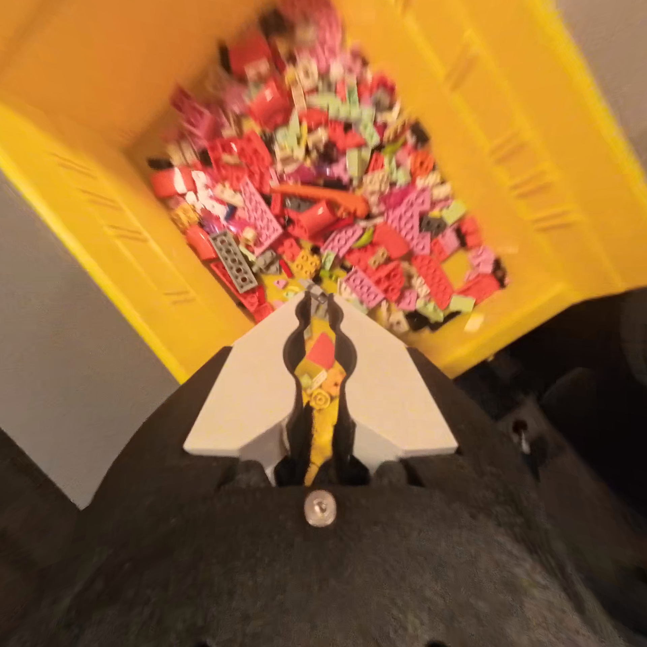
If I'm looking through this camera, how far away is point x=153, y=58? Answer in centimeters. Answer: Roughly 17.4 cm.
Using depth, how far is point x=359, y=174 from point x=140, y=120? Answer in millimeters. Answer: It comes to 168 mm.
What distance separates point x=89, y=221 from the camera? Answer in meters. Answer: I'd say 0.141 m.
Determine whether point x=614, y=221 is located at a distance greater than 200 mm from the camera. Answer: No.
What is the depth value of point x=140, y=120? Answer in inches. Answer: Around 7.9 in.
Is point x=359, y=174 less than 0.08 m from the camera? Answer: No.
